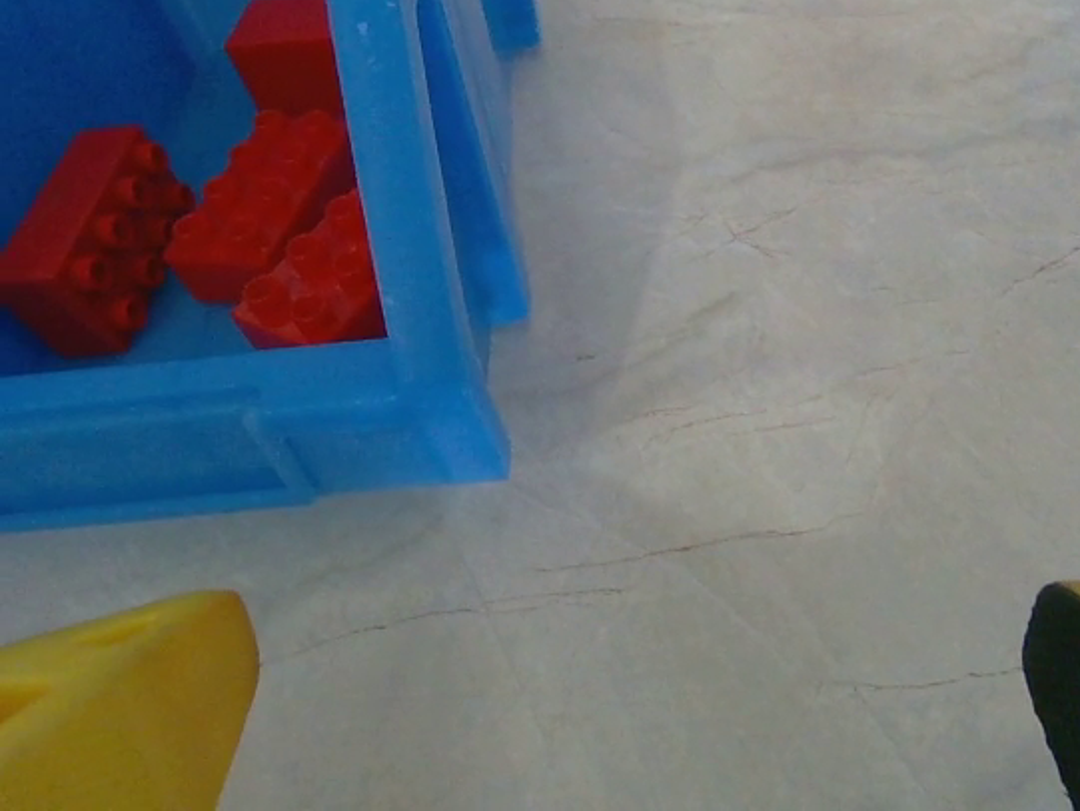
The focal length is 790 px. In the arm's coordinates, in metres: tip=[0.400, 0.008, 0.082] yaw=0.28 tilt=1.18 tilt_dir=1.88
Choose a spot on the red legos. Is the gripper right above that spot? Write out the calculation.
Red legos: at (190, 228)
Spot straight below the gripper: (670, 768)
Gap right in the picture ~ -0.130 m
Gap up in the picture ~ 0.131 m
Picture right, in the arm's axes = (cos(yaw), sin(yaw)) = (cos(0.28), sin(0.28)) = (0.961, 0.276)
Picture up, in the arm's axes = (-sin(yaw), cos(yaw)) = (-0.276, 0.961)
Move = gap right * picture right + gap up * picture up = -0.130 * (0.961, 0.276) + 0.131 * (-0.276, 0.961) = (-0.161, 0.090) m
Target = tip + move = (0.400, 0.008) + (-0.161, 0.090) = (0.239, 0.098) m
Distance to move = sqrt((-0.161)**2 + 0.090**2) = 0.184 m
Lined up (within 0.02 m)? 0.184 >= 0.02, so no
